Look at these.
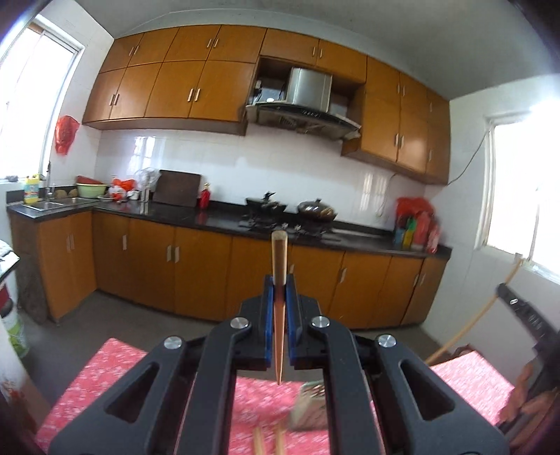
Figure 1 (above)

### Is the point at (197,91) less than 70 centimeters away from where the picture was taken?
no

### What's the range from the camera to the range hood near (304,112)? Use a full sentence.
The scene depth at the range hood near (304,112) is 138 centimeters.

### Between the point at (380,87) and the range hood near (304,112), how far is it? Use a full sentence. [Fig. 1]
From the range hood near (304,112) to the point at (380,87) it is 85 centimeters.

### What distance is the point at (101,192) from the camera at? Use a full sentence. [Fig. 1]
Measured from the camera, the point at (101,192) is 152 centimeters away.

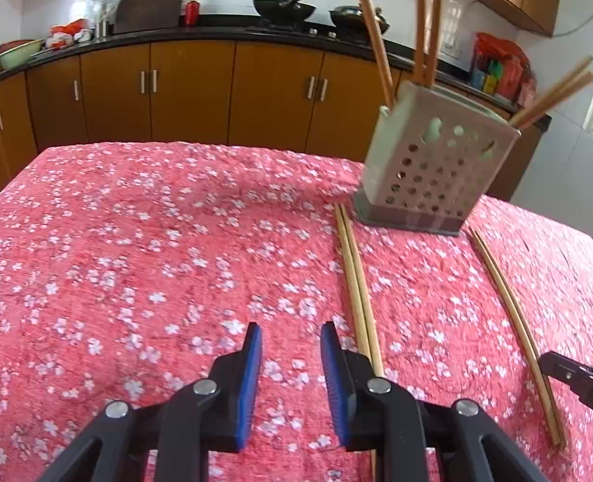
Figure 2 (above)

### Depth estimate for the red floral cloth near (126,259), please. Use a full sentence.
The photo places the red floral cloth near (126,259) at a depth of 20 centimeters.

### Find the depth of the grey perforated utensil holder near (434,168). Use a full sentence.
From the look of it, the grey perforated utensil holder near (434,168) is 25 centimeters from the camera.

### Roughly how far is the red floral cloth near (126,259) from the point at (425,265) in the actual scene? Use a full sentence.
The actual distance between the red floral cloth near (126,259) and the point at (425,265) is close to 27 centimeters.

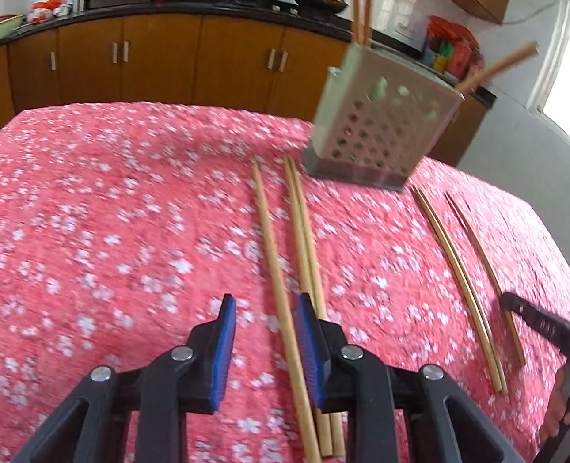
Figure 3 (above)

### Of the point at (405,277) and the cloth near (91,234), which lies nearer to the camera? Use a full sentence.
From the camera's viewpoint, the closer of the point at (405,277) and the cloth near (91,234) is the cloth near (91,234).

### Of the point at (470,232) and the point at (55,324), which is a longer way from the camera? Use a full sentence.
Given the point at (470,232) and the point at (55,324), the farther one from the lens is the point at (470,232).

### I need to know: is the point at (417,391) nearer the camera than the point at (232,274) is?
yes

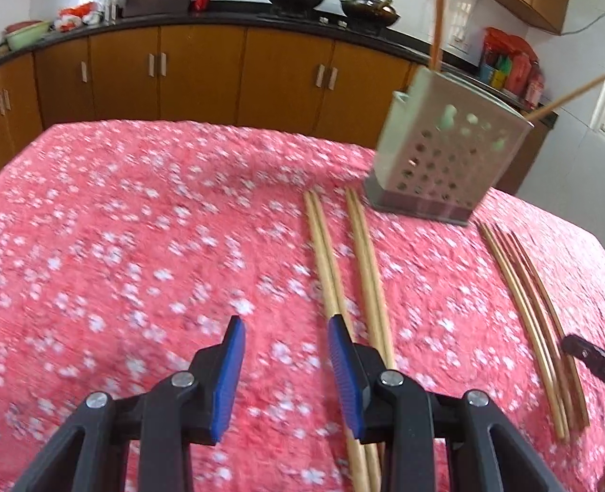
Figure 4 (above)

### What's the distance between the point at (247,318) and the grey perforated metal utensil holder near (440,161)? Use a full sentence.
The real-world distance between the point at (247,318) and the grey perforated metal utensil holder near (440,161) is approximately 22 centimeters.

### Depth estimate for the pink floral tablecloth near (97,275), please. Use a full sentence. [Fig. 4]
The scene depth at the pink floral tablecloth near (97,275) is 17 centimeters.

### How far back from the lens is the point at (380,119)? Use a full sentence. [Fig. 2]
Looking through the camera, the point at (380,119) is about 26 centimeters away.

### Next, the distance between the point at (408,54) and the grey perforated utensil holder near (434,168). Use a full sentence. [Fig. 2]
A string stretched from the point at (408,54) to the grey perforated utensil holder near (434,168) would measure 192 centimeters.

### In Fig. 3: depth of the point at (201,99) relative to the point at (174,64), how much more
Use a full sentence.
Behind the point at (174,64), at a greater camera distance, sits the point at (201,99), by 18 centimeters.

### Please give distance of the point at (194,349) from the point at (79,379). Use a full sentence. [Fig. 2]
The vector from the point at (194,349) to the point at (79,379) has a length of 8 centimeters.

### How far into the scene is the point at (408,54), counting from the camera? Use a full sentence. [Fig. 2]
The camera is separated from the point at (408,54) by 161 centimeters.

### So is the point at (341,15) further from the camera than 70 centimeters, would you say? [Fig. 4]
yes

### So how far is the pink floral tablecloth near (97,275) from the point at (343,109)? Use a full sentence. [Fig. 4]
The distance of the pink floral tablecloth near (97,275) from the point at (343,109) is about 139 centimeters.

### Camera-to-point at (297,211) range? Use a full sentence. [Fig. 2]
In camera coordinates, the point at (297,211) has a depth of 29 centimeters.

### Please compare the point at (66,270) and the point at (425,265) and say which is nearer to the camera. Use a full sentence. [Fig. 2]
Between the point at (66,270) and the point at (425,265), the one closer to the camera is the point at (66,270).

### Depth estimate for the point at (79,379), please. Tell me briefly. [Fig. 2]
The point at (79,379) sits 13 centimeters from the camera.

